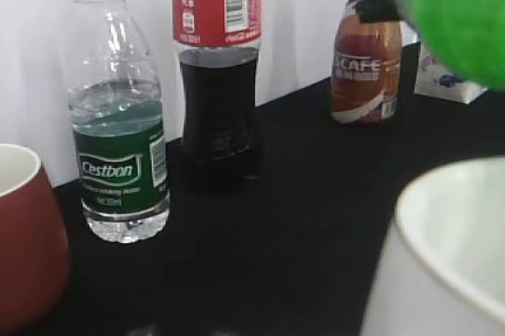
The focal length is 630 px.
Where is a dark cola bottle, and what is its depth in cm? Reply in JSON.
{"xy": [219, 51], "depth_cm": 40.9}
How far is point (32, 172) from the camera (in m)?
0.33
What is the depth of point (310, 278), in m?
0.35
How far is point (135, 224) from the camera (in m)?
0.39
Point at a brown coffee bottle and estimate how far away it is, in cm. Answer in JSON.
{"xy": [364, 65], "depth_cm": 49.4}
